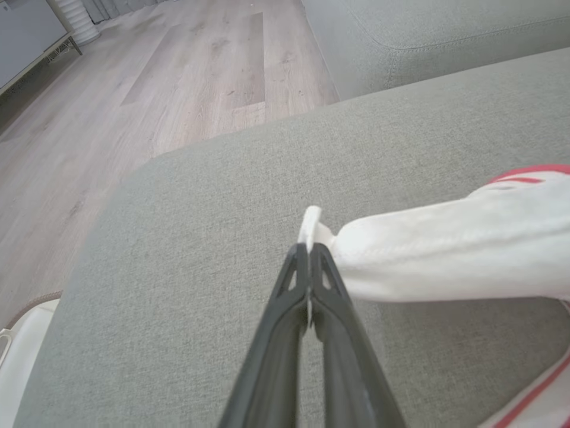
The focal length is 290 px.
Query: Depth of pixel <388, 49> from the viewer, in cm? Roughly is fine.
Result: ~49 centimetres
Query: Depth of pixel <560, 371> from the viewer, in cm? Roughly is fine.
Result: ~12 centimetres
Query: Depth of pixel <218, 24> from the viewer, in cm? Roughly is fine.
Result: ~202 centimetres
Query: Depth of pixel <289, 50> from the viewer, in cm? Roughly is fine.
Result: ~144 centimetres
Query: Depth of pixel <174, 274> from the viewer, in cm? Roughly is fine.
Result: ~23 centimetres
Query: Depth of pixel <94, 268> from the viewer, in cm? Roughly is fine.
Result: ~27 centimetres
